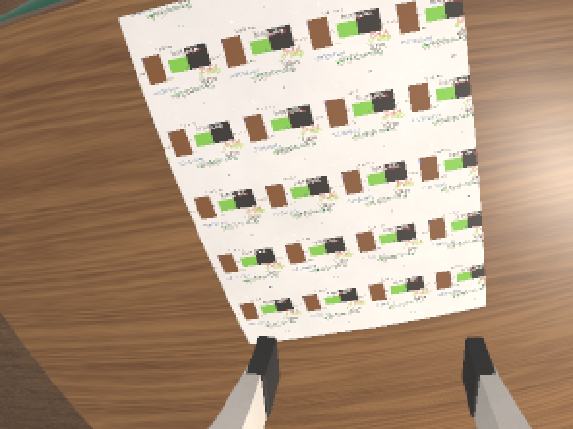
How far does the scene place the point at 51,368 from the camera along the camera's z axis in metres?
0.53

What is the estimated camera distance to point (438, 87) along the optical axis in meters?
0.32

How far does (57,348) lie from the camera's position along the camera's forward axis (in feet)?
1.67

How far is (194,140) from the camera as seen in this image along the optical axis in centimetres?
35.8

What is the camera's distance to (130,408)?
56.0 cm
